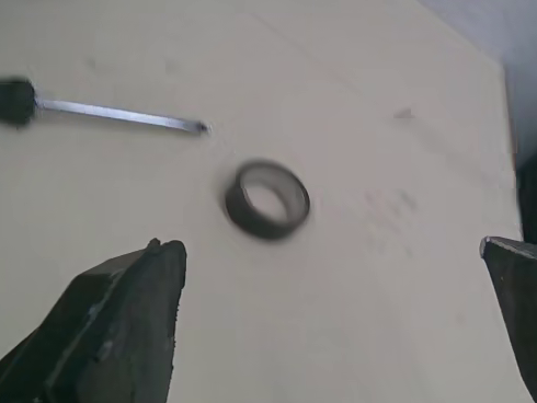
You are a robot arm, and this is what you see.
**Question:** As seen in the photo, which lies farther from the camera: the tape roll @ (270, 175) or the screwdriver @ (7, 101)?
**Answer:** Probably the tape roll.

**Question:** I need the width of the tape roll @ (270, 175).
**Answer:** The tape roll @ (270, 175): about 4.7 centimeters.

